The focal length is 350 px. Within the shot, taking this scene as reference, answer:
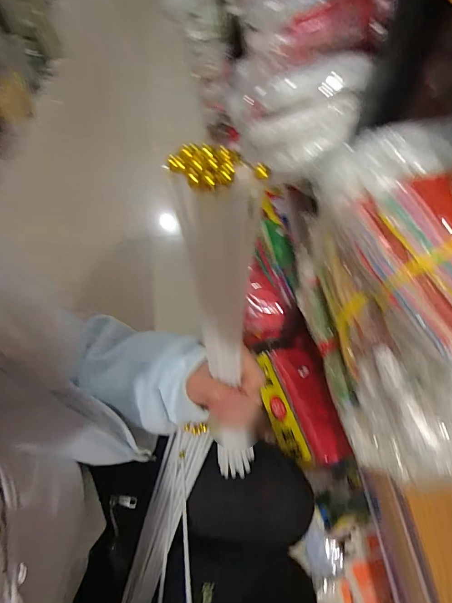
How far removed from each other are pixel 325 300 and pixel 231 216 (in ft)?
0.727

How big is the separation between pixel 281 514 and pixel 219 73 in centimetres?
113.8

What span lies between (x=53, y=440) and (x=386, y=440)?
0.842 ft

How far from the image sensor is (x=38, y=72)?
145.1cm

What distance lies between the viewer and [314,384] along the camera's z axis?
2.367 feet

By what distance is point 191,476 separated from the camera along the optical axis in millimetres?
505

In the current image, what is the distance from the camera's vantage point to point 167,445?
0.503m

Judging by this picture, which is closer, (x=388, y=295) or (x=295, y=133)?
(x=388, y=295)

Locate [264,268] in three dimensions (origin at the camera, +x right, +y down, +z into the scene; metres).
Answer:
(0.092, -0.079, 0.842)

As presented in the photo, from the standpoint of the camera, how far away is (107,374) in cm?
36.7

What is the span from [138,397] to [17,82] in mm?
1624

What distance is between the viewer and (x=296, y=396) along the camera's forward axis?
0.721 metres

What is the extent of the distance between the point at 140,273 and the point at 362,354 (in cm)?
110.3

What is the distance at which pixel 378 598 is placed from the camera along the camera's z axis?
53.1cm

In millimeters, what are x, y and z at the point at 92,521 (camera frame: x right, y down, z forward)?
(-147, 242, 384)

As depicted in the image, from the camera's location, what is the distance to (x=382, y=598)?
1.738 feet

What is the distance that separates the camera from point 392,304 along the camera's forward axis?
255 millimetres

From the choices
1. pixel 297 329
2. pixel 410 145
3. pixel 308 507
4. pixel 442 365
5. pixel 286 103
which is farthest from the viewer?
pixel 297 329

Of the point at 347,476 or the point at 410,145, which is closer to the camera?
the point at 410,145

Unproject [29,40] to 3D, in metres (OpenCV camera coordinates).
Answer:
(-0.740, -0.982, 1.323)

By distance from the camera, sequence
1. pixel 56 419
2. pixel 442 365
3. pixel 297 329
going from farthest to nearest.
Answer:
1. pixel 297 329
2. pixel 56 419
3. pixel 442 365

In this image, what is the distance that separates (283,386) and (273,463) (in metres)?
0.215

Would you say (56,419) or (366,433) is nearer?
(56,419)
